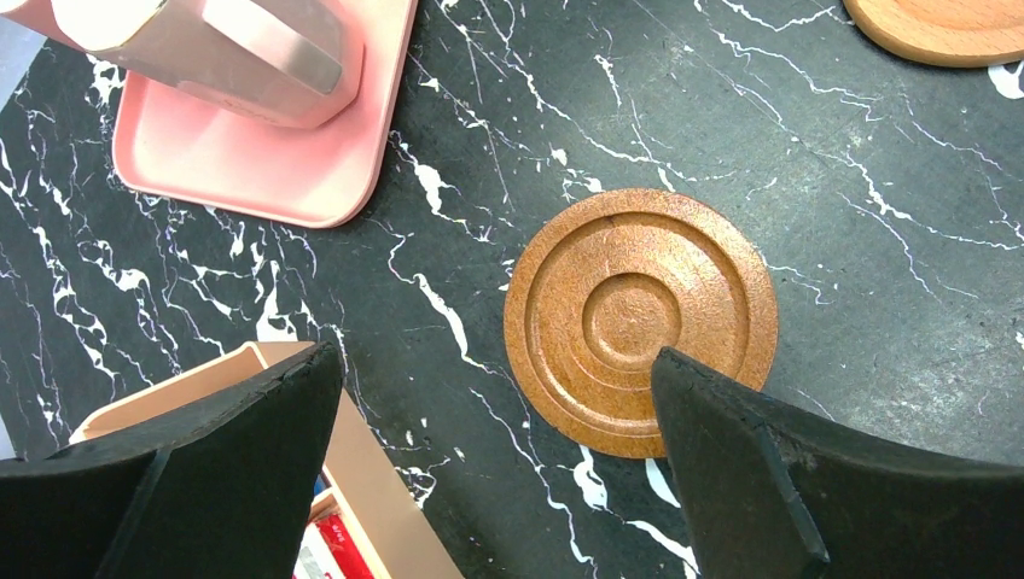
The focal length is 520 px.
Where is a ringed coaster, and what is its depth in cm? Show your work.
Location: (641, 278)
Endpoints: (526, 393), (748, 241)
Size in the image = √((748 - 526)² + (393 - 241)²) = 269 px
Real size ≈ 10.7 cm
Depth = focal length · real size / size in the image = 520 · 10.7 / 269 = 20.7 cm
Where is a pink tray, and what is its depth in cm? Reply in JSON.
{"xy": [201, 156], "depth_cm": 33.0}
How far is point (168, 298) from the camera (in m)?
0.34
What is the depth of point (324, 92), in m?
0.21
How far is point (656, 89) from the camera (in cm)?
22.5
